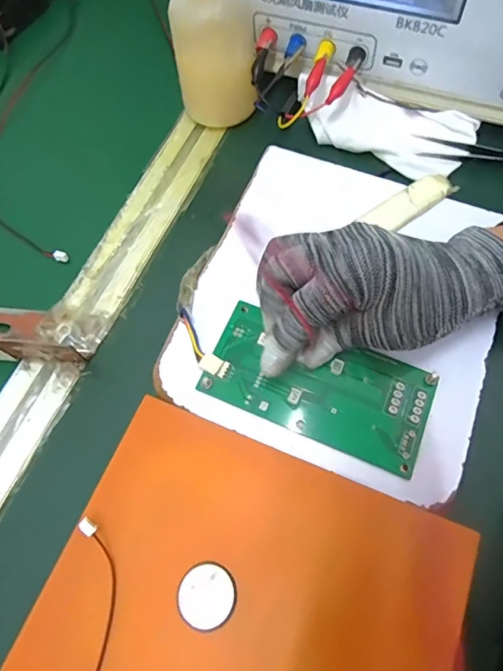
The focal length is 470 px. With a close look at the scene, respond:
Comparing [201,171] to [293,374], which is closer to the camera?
[293,374]

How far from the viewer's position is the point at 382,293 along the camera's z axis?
9.54 inches

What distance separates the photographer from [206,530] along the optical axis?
0.858ft

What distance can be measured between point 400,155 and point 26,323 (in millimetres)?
304

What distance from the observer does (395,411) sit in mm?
279

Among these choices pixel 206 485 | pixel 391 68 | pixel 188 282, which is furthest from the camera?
pixel 391 68

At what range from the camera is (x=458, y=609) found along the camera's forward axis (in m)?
0.228

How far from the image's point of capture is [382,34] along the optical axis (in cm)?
33.5

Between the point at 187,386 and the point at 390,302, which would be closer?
the point at 390,302

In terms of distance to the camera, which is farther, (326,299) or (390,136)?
(390,136)

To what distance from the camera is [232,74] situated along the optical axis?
35.3cm

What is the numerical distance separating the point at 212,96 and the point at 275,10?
0.081 meters

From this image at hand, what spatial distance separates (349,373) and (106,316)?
173mm

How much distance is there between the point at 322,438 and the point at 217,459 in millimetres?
62

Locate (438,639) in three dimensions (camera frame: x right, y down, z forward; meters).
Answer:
(0.086, 0.139, 0.221)

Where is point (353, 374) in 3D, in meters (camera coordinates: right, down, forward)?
(0.063, 0.024, 0.288)

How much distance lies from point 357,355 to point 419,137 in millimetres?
195

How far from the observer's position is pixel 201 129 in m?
0.395

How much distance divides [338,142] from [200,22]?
134 mm

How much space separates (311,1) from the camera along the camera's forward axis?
335 mm

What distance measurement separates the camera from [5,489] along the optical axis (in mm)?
300

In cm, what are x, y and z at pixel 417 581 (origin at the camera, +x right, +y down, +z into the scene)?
(8.3, 12.1, 23.7)

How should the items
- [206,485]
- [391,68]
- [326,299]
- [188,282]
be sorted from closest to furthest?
1. [326,299]
2. [206,485]
3. [188,282]
4. [391,68]
